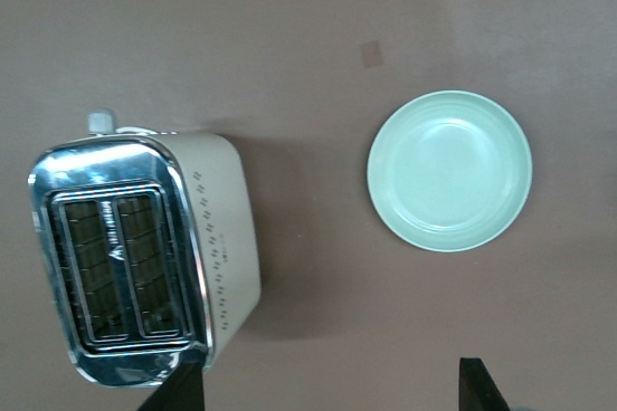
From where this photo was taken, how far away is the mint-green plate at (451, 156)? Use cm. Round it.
54 centimeters
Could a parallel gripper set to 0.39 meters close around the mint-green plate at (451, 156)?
yep
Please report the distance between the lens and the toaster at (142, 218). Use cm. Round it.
41 centimeters
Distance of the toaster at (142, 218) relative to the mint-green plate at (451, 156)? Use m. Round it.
0.36 meters
